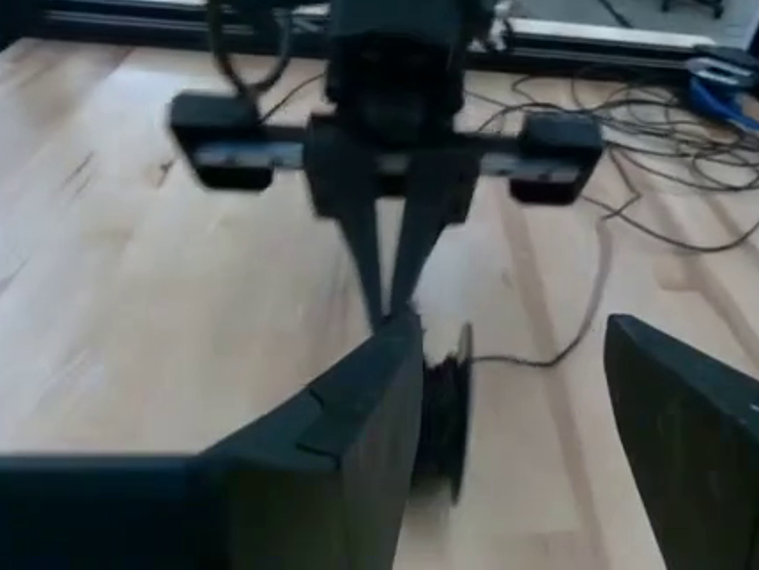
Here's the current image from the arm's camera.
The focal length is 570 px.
[request] Give the up/down error between the gripper's forward axis and the small black round spool at column 448, row 376, measured in the wrist camera view. No need to be exact.
[reply] Jog 66 mm down.
[request] To grab the small black round spool at column 448, row 376, do I steer left or right?
[reply] Left, no doubt.
[request] Estimate how much forward motion is left before the fingertips come level with the small black round spool at column 448, row 376. No need to be exact.
[reply] That'd be 91 mm.
